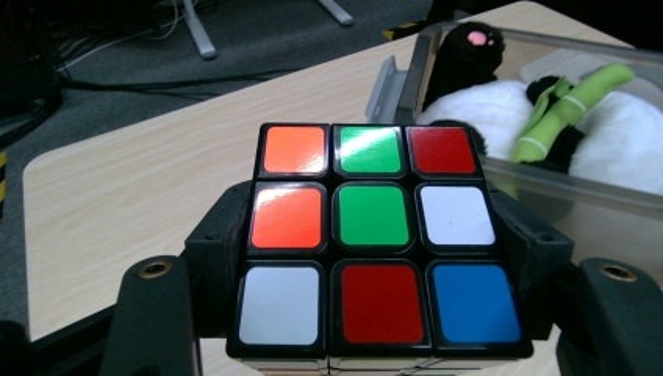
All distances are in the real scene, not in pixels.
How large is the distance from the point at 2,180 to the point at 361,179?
151.2 centimetres

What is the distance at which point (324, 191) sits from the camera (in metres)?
0.089

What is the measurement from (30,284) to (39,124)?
139.2 centimetres

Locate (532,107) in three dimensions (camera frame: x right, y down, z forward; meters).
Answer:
(0.145, -0.058, 0.243)

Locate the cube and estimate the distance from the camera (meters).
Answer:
[372, 235], 0.081 meters

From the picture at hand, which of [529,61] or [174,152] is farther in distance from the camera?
[174,152]

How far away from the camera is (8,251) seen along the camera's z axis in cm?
96.4

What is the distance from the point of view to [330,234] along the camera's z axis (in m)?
0.082

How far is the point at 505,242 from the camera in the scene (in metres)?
0.081

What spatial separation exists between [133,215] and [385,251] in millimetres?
304

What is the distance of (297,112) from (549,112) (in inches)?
10.29

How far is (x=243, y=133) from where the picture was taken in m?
0.381

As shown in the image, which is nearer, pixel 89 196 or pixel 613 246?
pixel 613 246

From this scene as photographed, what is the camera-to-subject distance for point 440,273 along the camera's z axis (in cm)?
7.6

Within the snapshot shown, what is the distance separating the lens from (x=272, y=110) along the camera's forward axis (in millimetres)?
408

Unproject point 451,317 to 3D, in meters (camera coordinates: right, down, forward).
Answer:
(0.025, 0.027, 0.070)

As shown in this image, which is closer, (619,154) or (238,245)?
(238,245)

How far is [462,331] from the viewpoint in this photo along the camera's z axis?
6.9 cm
